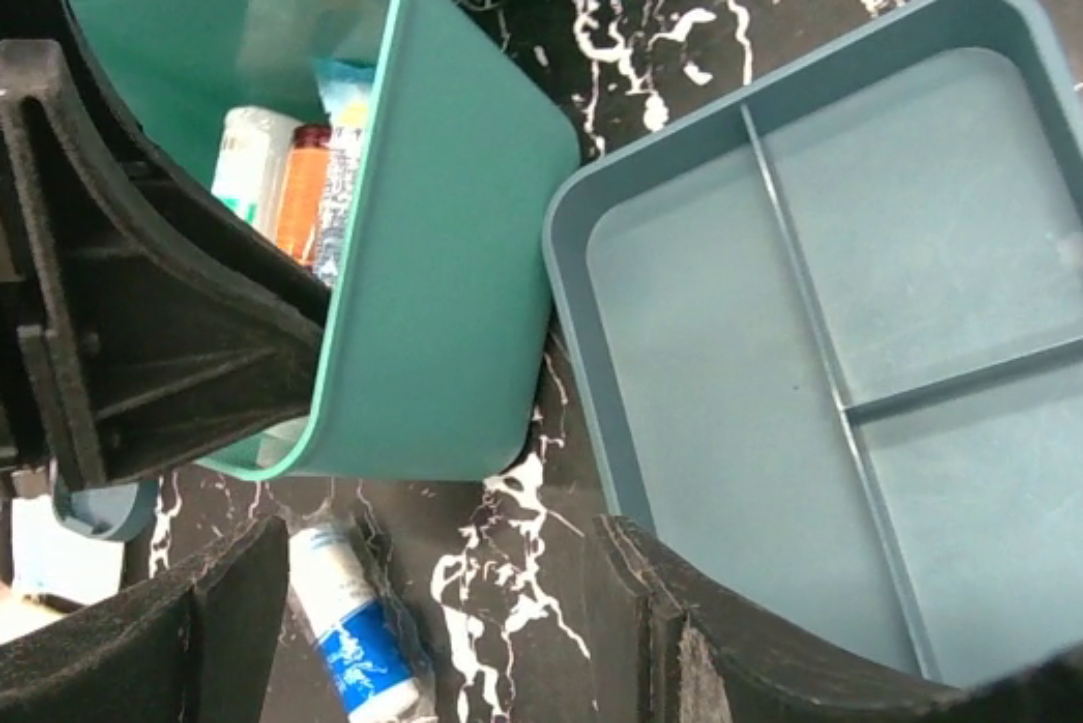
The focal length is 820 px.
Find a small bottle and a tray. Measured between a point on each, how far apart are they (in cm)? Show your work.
Small bottle: pixel (377, 684), depth ~ 32.1 cm
Tray: pixel (845, 295), depth ~ 26.0 cm
Offset across the image ~ 21.3 cm
Depth offset = 32.1 - 26.0 = 6.1 cm
Total distance = sqrt(offset across the image**2 + depth offset**2) = sqrt(21.3**2 + 6.1**2) = 22.2 cm
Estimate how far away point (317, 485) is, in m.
0.378
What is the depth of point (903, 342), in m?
0.250
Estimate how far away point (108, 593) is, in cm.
42.7
